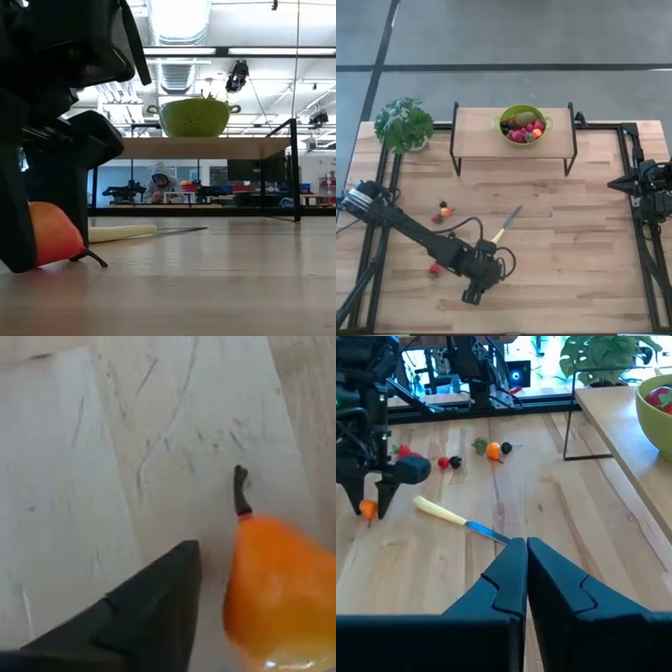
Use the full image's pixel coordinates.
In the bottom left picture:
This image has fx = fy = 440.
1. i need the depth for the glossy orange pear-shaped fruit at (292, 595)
I'd estimate 8.3 centimetres.
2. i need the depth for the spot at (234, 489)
I'd estimate 11.0 centimetres.
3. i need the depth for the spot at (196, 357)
I'd estimate 11.4 centimetres.
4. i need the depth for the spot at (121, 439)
I'd estimate 11.4 centimetres.
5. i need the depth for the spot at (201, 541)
I'd estimate 11.1 centimetres.
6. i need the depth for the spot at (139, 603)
I'd estimate 7.5 centimetres.
